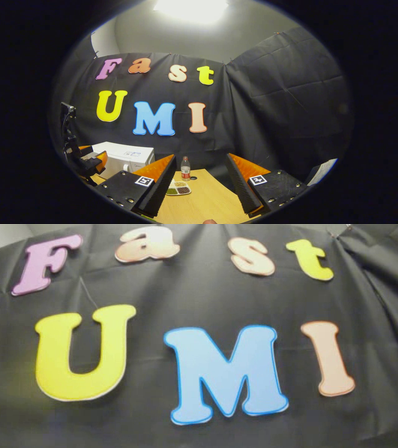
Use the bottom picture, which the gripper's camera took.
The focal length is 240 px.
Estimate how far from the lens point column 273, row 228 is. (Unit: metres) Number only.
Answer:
1.157
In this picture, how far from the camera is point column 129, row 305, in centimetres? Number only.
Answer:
77.4
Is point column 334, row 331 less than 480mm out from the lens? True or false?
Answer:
false
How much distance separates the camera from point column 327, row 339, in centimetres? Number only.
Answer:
82.0
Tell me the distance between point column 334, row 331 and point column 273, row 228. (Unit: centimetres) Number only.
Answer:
72.6
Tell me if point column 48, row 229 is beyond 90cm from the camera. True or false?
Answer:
true
